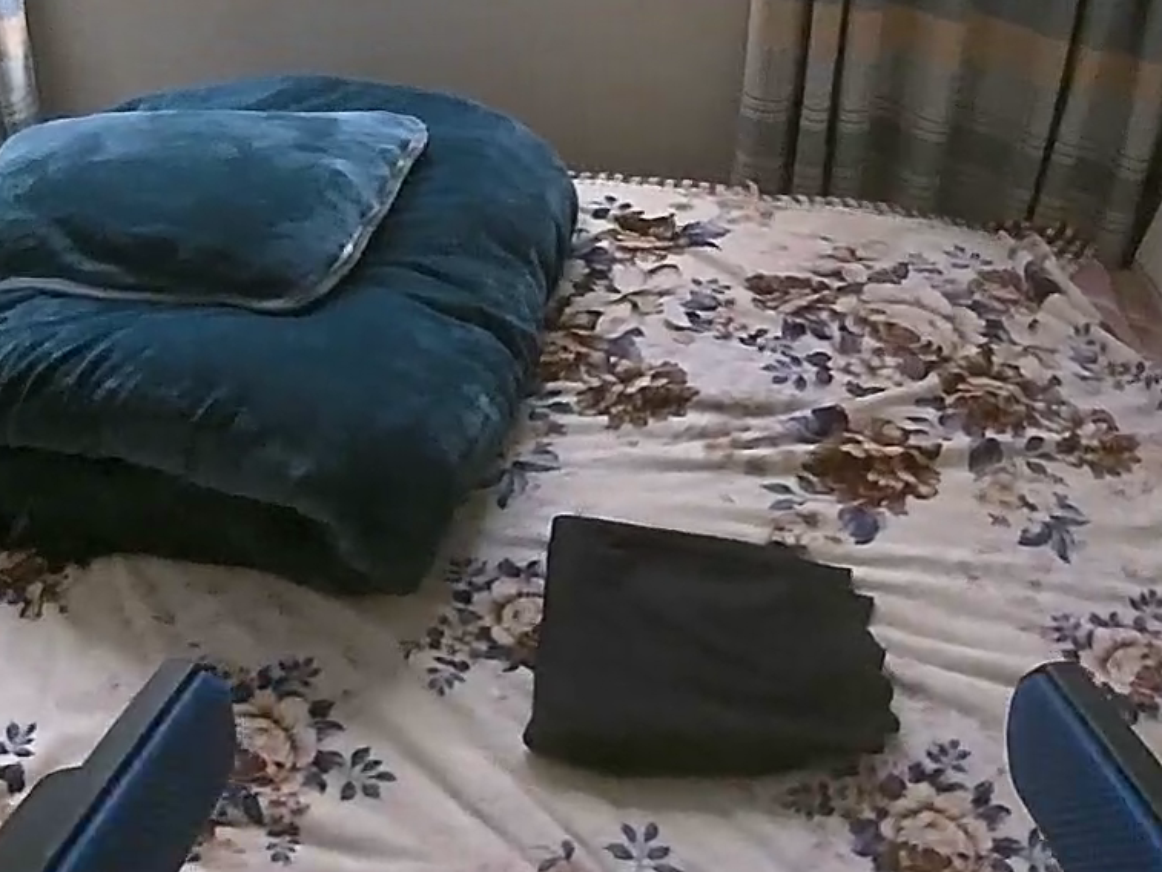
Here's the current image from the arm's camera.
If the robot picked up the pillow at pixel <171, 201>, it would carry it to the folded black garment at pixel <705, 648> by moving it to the right in the frame.
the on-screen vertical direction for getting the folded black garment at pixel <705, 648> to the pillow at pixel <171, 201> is up
